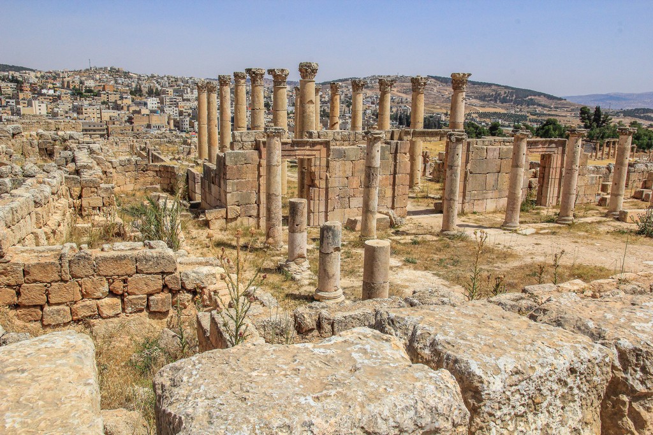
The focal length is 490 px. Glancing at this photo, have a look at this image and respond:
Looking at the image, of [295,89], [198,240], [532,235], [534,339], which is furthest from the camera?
[295,89]

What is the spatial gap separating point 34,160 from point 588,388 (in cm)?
2166

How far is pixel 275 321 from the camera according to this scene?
5.29m

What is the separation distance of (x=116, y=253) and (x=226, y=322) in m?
3.54

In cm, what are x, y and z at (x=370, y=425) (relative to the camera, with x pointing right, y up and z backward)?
(21, -99, -233)

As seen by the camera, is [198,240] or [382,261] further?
[198,240]

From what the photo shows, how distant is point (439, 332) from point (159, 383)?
169 centimetres

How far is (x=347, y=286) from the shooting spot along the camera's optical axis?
12297 millimetres

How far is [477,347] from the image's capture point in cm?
289

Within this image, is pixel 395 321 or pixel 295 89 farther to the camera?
pixel 295 89

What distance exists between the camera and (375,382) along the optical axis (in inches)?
102

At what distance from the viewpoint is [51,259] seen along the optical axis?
7176 millimetres

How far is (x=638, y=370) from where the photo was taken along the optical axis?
9.93 ft

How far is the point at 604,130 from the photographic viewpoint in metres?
53.2

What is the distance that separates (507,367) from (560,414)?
1.50 feet

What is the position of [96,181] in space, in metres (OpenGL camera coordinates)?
(-6.92, 1.09, -14.70)

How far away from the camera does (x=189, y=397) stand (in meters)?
2.52

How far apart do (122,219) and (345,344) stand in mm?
12090

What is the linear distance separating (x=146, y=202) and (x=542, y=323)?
18713mm

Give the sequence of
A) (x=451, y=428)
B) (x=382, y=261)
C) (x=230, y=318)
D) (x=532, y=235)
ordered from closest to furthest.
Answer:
(x=451, y=428) → (x=230, y=318) → (x=382, y=261) → (x=532, y=235)

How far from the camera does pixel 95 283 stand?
733 centimetres

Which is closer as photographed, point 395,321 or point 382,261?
point 395,321

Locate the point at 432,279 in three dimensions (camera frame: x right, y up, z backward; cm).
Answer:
(283, -165, -1298)
